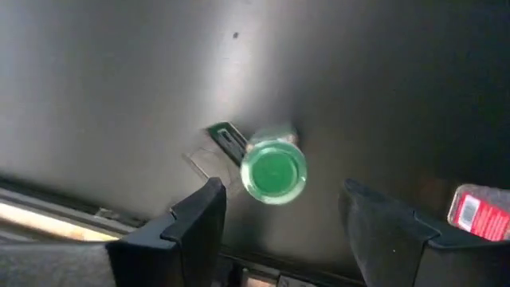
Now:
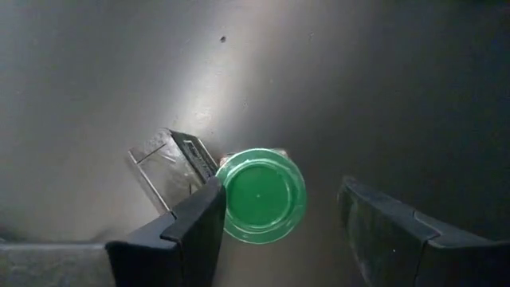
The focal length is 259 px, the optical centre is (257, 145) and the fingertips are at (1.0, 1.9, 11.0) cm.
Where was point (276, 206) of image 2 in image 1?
[288, 181]
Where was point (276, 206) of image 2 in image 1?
[289, 182]
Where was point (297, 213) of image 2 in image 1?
[302, 182]
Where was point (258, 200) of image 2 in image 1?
[274, 176]
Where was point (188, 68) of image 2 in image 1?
[211, 66]
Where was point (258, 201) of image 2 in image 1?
[274, 177]
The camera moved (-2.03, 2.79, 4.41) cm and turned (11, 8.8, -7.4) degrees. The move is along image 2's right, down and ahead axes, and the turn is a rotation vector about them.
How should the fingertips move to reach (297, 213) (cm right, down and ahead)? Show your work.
Same point in image 1: (302, 182)
Lens distortion: small
Corrected for the turn = (302, 182) rotated by (-11, -8.8, 7.4) degrees = (254, 237)
Disparity in x = 254 − 297 = -43 px
Pixels from centre = 254 − 257 = -3 px
Depth = (focal length × move right − pixels from centre × move ahead) / disparity = (259 × (-2.03) − (-3) × 4.41) / (-43) = (-525.77 − (-13.23)) / (-43) = -512.54 / (-43) = 11.9 cm
Right of the camera = (x − centre x) × depth / focal length = (297 − 257) × 11.9 / 259 = 1.8 cm
Down from the camera = (y − centre y) × depth / focal length = (213 − 145) × 11.9 / 259 = 3.1 cm
From the fingertips = (right, down, depth) − fingertips = (1.8, 3.1, 11.9) − (1.0, 1.9, 11.0) = (0.8, 1.2, 0.9) cm
Would closing now pinch that exact spot? maybe
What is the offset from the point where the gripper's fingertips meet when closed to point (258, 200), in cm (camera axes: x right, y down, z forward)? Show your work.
Same point in image 1: (274, 176)
Lens distortion: small
Corrected for the turn = (274, 176) rotated by (-11, -8.8, 7.4) degrees = (226, 228)
Disparity in x = 226 − 258 = -32 px
Pixels from centre = 226 − 257 = -31 px
Depth = (focal length × move right − pixels from centre × move ahead) / disparity = (259 × (-2.03) − (-31) × 4.41) / (-32) = (-525.77 − (-136.71)) / (-32) = -389.06 / (-32) = 12.2 cm
Right of the camera = (x − centre x) × depth / focal length = (258 − 257) × 12.2 / 259 = 0.0 cm
Down from the camera = (y − centre y) × depth / focal length = (200 − 145) × 12.2 / 259 = 2.6 cm
From the fingertips = (right, down, depth) − fingertips = (0.0, 2.6, 12.2) − (1.0, 1.9, 11.0) = (-1.0, 0.7, 1.2) cm
Would closing now pinch that exact spot? maybe
